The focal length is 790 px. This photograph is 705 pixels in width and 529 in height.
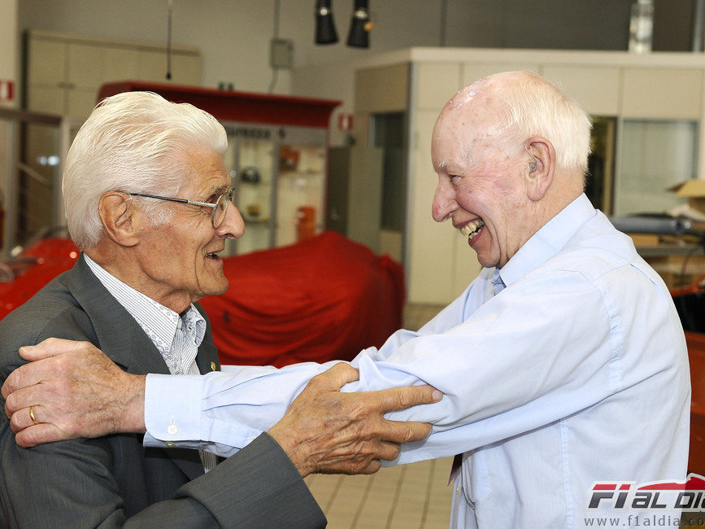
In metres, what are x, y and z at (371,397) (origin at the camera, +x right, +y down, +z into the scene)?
(0.03, 0.21, 1.24)

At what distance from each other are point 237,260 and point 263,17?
7542 mm

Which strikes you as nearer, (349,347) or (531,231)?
(531,231)

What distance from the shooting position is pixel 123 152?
1.39m

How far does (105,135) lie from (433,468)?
343 cm

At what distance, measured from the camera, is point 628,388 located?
4.22ft

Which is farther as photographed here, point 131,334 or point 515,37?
point 515,37

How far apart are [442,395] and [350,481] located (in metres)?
3.03

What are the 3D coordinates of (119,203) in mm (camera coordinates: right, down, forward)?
(-426, -111, 1433)

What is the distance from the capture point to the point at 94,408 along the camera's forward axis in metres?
1.18

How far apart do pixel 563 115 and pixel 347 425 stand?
686 mm

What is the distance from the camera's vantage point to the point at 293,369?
1.34 m

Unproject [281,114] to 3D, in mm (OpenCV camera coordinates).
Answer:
(-790, -1675, 8791)

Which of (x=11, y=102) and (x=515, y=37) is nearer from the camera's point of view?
(x=11, y=102)

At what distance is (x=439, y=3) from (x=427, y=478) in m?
10.6

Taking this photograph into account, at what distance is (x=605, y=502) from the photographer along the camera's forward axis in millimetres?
1311

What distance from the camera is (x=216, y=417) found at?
1.27 meters

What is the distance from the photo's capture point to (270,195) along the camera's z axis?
8.93m

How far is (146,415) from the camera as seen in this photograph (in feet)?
4.01

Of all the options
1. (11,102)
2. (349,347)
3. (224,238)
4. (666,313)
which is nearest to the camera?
(666,313)

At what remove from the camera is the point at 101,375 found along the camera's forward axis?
3.96ft

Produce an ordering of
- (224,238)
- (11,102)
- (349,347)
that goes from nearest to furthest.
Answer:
(224,238) → (349,347) → (11,102)

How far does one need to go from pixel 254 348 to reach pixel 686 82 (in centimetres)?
677
